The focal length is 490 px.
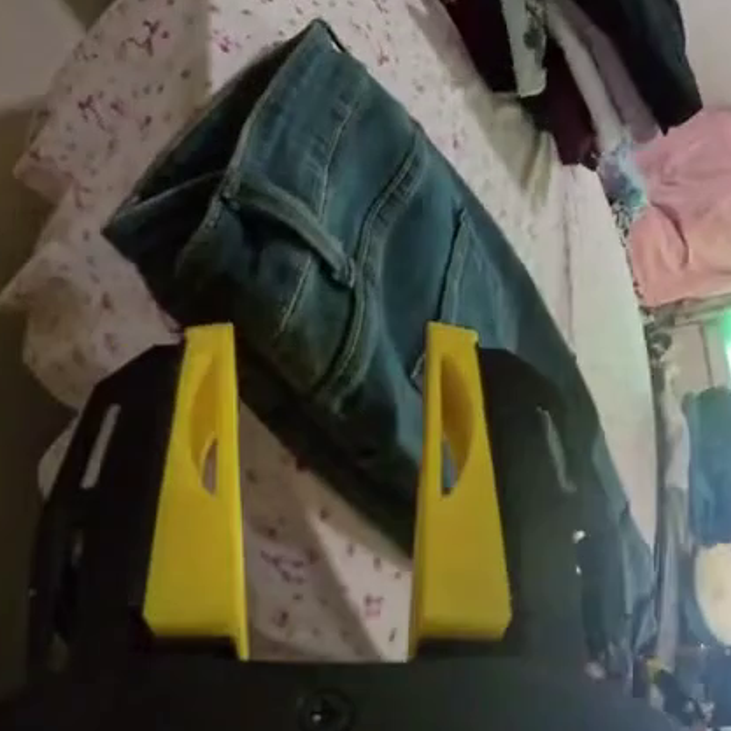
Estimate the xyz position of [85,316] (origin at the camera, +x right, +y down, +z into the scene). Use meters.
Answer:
(-0.194, -0.032, 0.307)

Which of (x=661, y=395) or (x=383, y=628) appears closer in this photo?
(x=383, y=628)

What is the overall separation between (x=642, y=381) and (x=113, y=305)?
3.953ft

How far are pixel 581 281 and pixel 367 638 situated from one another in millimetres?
681

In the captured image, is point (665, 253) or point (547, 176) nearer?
point (547, 176)

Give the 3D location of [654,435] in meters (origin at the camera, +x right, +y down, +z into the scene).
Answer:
(0.761, 0.191, 1.175)

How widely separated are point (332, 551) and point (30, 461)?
837mm

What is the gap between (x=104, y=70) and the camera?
29.9 cm

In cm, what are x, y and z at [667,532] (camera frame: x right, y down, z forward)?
(74.4, 41.6, 106.0)

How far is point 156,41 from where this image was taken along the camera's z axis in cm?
25.6

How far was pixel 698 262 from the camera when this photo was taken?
6.591 feet

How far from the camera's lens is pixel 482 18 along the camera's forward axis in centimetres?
52.7

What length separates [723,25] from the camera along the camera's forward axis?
1868mm

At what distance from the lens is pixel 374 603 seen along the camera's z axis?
0.835ft

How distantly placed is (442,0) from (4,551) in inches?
45.15

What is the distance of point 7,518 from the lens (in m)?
0.745

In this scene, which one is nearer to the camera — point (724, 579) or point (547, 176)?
point (547, 176)

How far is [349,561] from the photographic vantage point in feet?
0.804

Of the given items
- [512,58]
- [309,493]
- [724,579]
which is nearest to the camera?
[309,493]

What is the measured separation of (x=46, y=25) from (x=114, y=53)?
3.289 ft

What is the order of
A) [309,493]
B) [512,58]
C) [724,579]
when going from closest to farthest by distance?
[309,493], [512,58], [724,579]

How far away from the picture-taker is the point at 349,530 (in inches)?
9.78

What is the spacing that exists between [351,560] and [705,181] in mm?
2623
